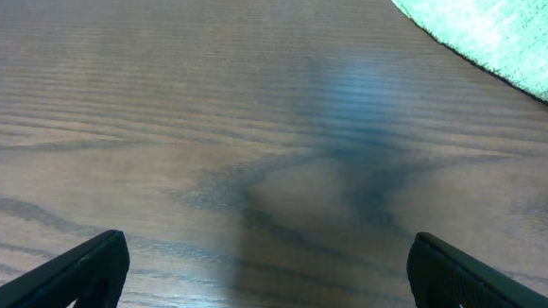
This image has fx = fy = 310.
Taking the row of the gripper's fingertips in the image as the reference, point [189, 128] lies above it.
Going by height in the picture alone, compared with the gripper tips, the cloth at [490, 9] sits higher.
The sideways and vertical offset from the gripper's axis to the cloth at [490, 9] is 16.2 cm to the right and 5.9 cm up.
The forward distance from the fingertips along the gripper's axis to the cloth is 16.4 cm.
